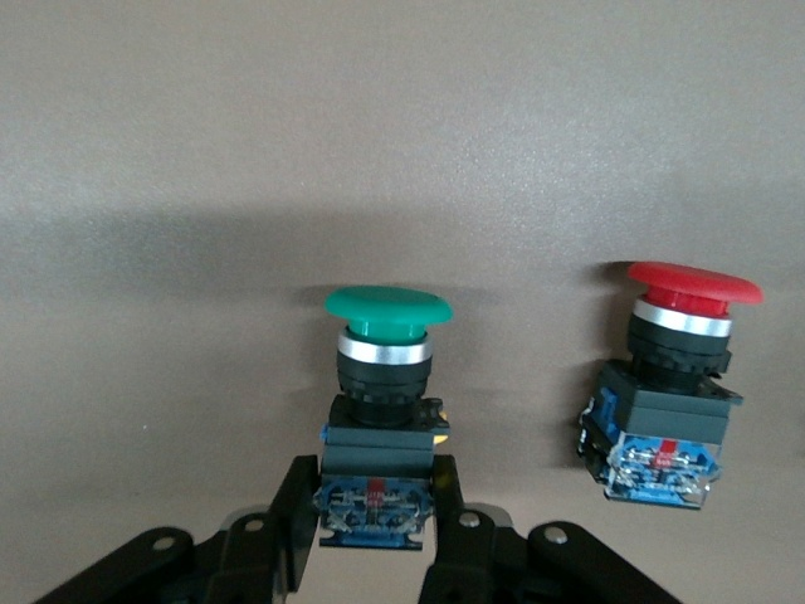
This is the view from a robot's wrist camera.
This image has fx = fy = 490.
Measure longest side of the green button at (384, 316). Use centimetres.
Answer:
Around 3.6 centimetres, longest side.
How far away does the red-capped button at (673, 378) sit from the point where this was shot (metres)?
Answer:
0.153 metres, roughly.
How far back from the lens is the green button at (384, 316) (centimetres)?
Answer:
Roughly 13.9 centimetres.
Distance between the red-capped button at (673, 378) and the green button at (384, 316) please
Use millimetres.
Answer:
Somewhere around 94 millimetres.
